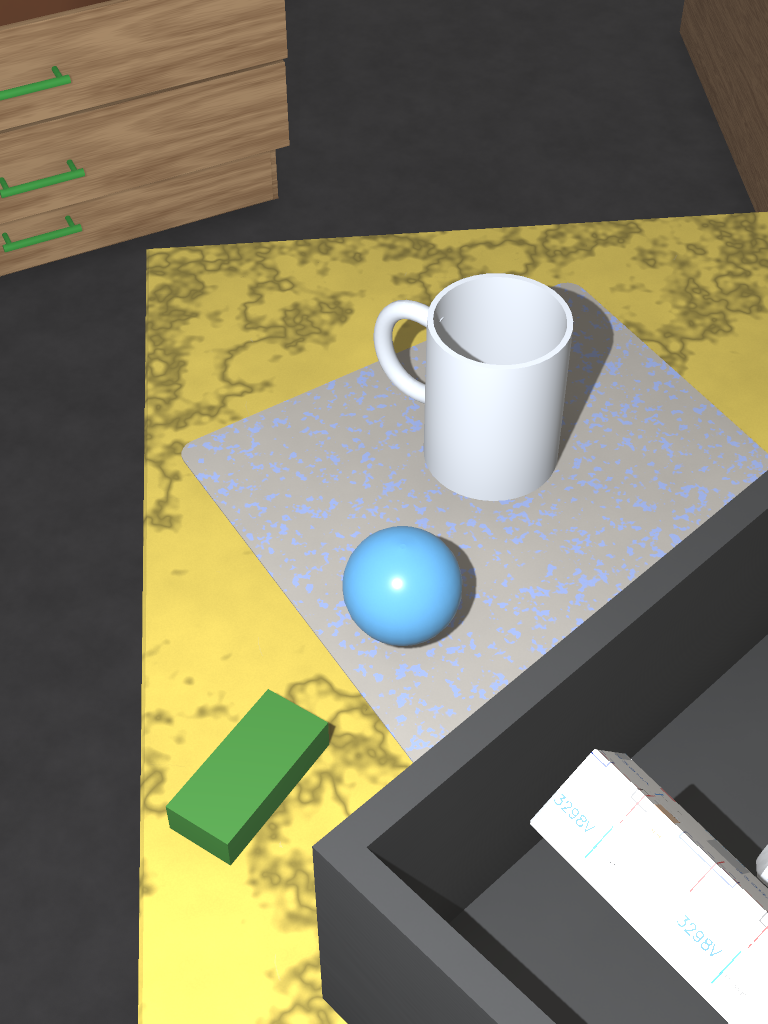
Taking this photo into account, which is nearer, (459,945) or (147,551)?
(459,945)

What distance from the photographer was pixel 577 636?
0.60 meters

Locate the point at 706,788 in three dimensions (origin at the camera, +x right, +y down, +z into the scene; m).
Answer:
(0.143, 0.123, 0.687)

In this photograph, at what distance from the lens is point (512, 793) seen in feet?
2.01

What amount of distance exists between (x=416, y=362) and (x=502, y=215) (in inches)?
59.85

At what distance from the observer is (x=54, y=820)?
164.2 centimetres

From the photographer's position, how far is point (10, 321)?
7.160ft

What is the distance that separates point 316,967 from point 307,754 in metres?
0.10

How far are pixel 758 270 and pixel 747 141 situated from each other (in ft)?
4.99

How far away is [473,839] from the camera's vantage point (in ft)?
2.00

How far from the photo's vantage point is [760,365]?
0.88 m

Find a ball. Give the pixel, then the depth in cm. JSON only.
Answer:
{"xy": [402, 585], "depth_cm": 70.3}

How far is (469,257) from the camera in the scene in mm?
943

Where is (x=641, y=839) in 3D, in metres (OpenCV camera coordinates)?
(0.086, 0.109, 0.515)

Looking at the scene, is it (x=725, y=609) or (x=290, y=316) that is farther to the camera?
(x=290, y=316)

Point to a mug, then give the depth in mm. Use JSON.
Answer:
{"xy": [483, 404], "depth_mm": 757}

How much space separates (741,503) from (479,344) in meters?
0.22

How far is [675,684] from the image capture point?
0.69 metres
